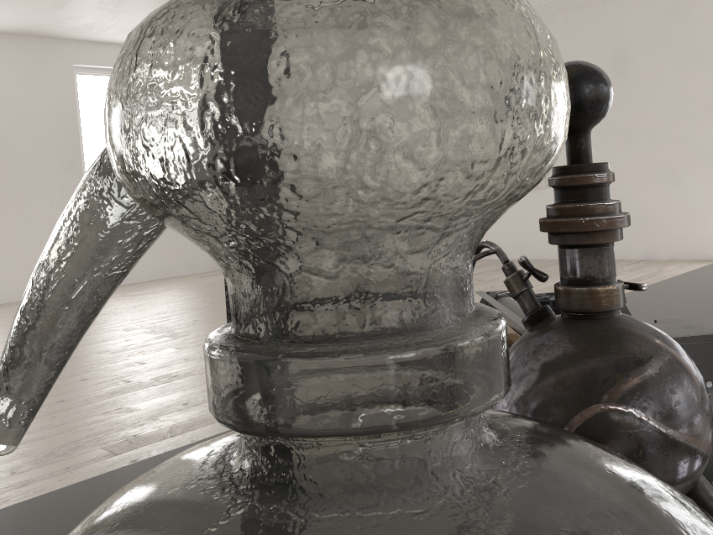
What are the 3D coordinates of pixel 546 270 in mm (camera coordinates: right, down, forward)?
(2327, 36, 9154)

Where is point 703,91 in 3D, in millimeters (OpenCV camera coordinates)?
(4082, -2068, 8680)

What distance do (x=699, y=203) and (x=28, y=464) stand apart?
798 centimetres

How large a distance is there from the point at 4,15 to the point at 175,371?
6674 mm

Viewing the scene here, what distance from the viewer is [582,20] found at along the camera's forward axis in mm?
9577

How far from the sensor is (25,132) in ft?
34.8

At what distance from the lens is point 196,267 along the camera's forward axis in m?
12.7

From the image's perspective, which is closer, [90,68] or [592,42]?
[592,42]

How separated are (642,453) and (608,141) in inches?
388

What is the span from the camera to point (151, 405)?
4386 millimetres

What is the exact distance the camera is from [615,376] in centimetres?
38

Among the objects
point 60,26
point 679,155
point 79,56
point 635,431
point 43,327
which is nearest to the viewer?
point 43,327

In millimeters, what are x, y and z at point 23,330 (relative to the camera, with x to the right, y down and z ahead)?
(-95, 18, 213)

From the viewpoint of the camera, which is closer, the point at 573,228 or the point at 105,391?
the point at 573,228

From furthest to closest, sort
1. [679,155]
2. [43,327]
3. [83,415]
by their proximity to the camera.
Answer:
[679,155] → [83,415] → [43,327]

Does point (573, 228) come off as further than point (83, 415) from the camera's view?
No

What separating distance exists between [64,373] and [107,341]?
1213mm

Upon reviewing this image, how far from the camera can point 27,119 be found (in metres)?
10.6

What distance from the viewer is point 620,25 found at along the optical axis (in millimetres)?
9245

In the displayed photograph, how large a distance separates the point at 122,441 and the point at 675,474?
3.70 meters

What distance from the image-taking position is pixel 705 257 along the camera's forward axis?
8.95 metres

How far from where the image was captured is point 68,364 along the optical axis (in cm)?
579

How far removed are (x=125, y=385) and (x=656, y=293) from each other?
4090 mm
